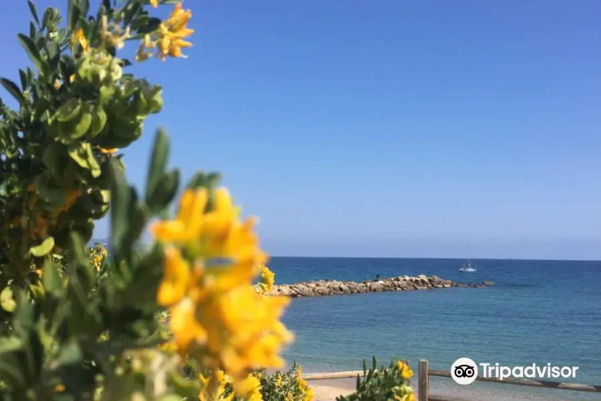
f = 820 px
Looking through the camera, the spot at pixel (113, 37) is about 35.7 cm away.
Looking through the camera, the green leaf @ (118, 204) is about 32.7 cm away.
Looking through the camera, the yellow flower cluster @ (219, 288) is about 32.0 cm away.
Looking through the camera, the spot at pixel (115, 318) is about 32.7 cm away.
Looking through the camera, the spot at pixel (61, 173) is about 34.7 cm away.
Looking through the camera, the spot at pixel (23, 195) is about 35.0 cm away.
